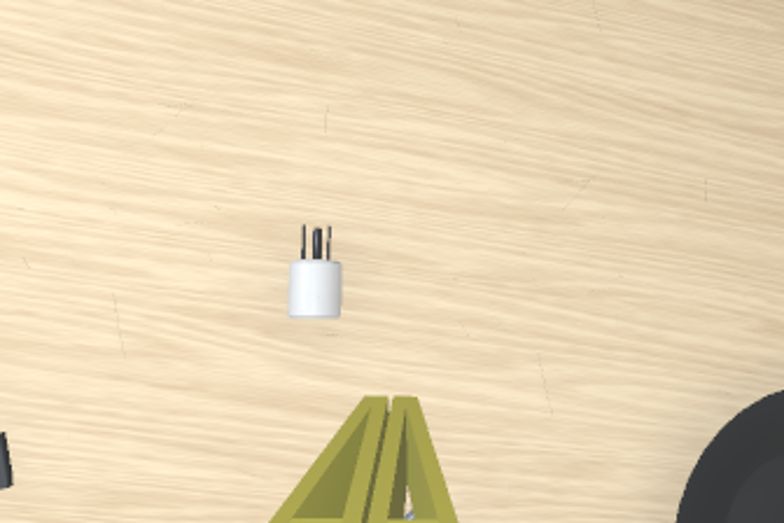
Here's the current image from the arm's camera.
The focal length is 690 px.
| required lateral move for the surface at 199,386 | left |
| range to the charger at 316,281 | 346 mm |
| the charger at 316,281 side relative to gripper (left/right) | left |
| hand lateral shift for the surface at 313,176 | left: 73 mm |
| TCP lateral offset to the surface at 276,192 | left: 93 mm |
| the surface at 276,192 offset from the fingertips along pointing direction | 275 mm |
